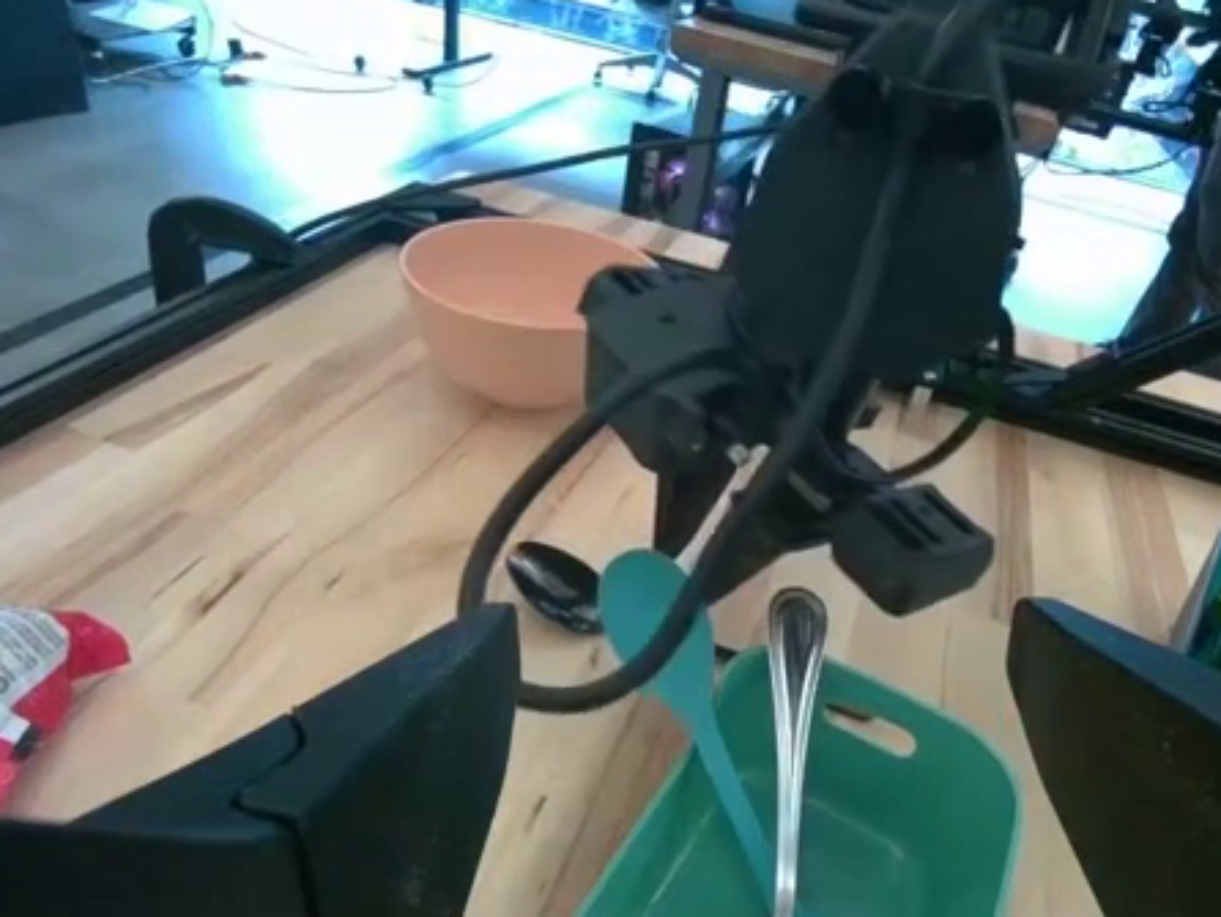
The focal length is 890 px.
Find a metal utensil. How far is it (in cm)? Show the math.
Pixel: (798, 614)
Endpoints: (795, 907), (798, 590)
Apparent size = √((798 - 795)² + (907 - 590)²) = 317 px
Real size ≈ 10.3 cm
Distance from the camera = focal length · real size / apparent size = 890 · 10.3 / 317 = 28.9 cm
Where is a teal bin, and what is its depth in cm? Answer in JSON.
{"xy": [915, 811], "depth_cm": 30.4}
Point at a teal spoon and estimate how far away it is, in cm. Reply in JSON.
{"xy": [641, 578], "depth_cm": 30.7}
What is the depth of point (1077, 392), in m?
0.590
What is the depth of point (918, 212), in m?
0.198
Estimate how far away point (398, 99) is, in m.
3.906
